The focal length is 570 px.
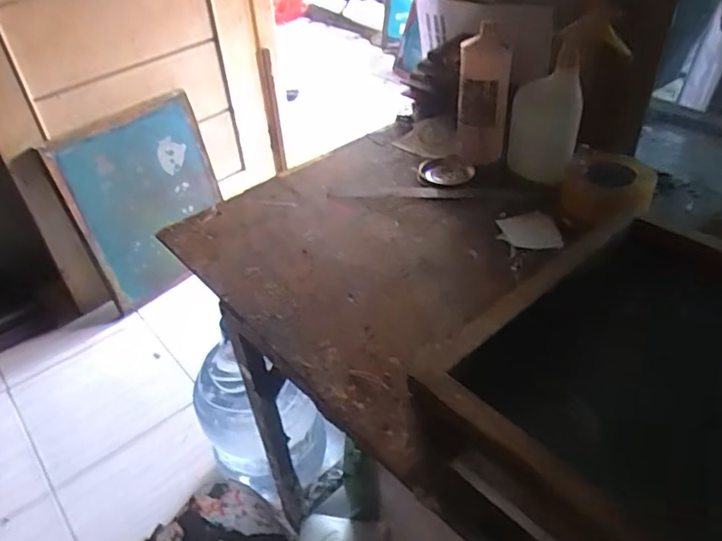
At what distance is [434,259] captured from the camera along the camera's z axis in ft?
2.816

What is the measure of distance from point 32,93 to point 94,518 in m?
1.028

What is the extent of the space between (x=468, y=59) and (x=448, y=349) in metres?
0.539

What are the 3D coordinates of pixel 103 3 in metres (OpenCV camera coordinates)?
(-0.659, -0.682, 1.435)

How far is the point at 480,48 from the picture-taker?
938 millimetres

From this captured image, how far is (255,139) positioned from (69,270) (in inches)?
29.35

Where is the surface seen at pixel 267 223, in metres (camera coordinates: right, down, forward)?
(-0.158, -0.079, 0.952)

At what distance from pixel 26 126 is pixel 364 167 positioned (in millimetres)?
920

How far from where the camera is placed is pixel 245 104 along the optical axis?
75.24 inches

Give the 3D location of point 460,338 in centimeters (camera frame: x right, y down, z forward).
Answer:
(11.6, 8.0, 66.7)

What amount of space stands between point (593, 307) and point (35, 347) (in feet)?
5.100

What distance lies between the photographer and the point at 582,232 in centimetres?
84.4

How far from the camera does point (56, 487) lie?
1.299 meters

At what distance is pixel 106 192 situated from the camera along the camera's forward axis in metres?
1.559

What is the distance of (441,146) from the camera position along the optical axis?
1.085 meters

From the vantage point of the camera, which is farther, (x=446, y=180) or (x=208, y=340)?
(x=208, y=340)

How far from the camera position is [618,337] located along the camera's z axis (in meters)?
0.786

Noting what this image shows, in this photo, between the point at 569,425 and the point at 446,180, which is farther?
the point at 446,180

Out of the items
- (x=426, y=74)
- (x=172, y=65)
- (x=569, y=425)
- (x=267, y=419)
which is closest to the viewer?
(x=569, y=425)

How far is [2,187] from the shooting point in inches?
59.37

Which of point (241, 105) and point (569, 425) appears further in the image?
point (241, 105)

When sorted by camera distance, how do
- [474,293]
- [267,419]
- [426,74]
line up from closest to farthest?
[474,293]
[267,419]
[426,74]

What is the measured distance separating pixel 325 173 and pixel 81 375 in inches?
40.24
